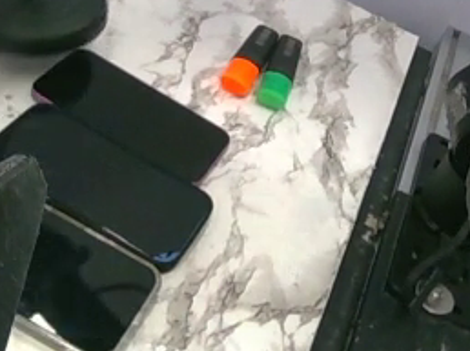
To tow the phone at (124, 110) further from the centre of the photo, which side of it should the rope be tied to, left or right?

Left

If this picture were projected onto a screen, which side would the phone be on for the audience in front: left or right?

Left

